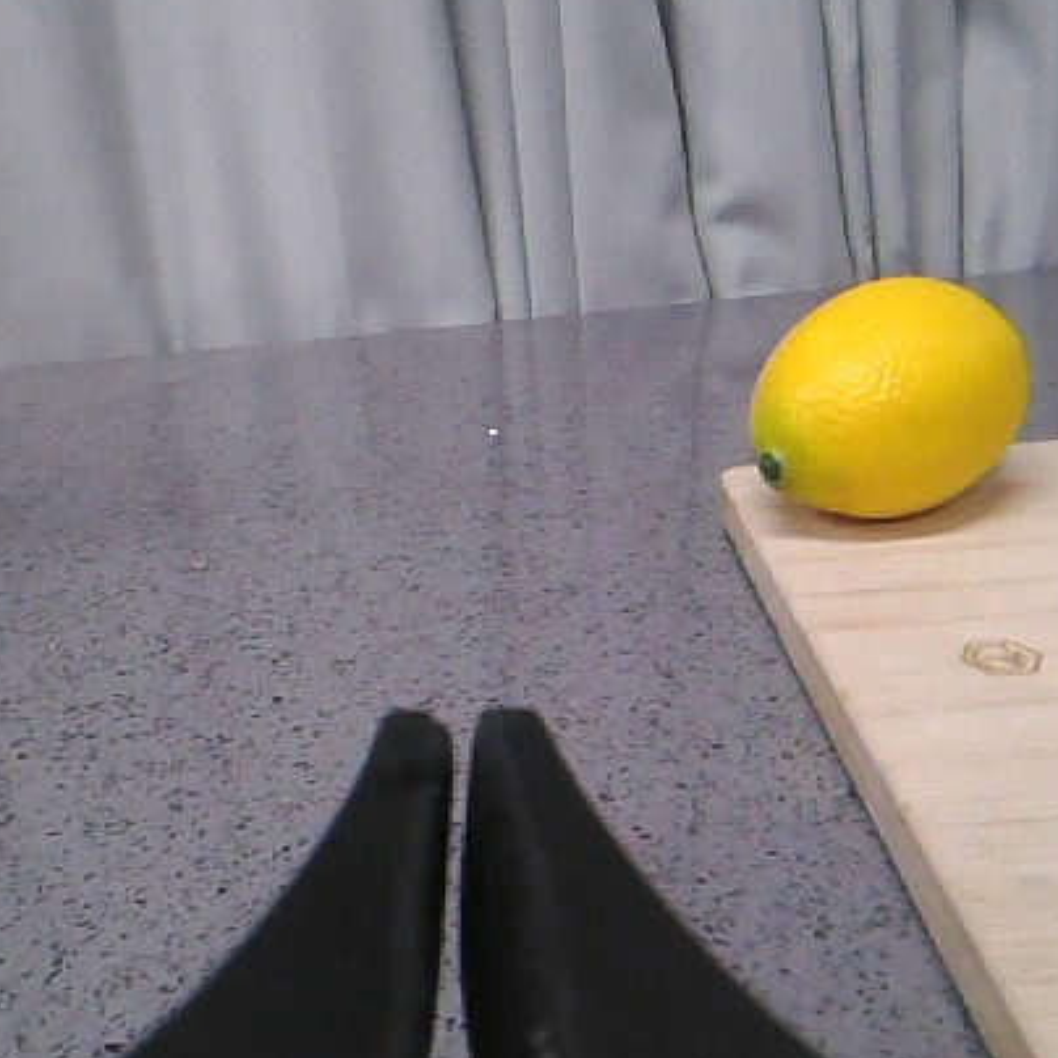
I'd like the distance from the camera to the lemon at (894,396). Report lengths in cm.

35.0 cm

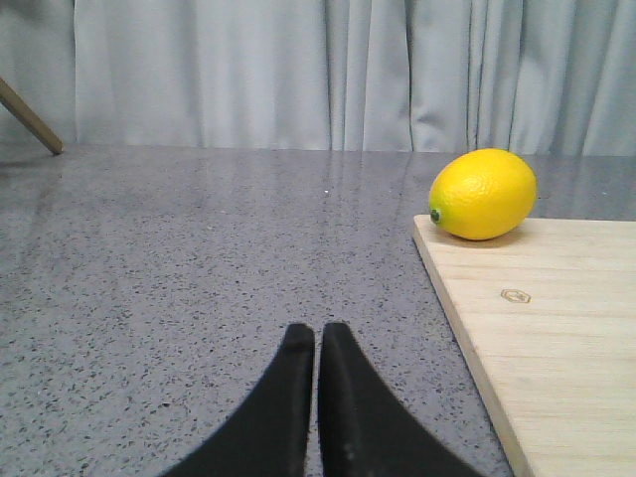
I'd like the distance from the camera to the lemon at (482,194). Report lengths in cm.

34.7 cm

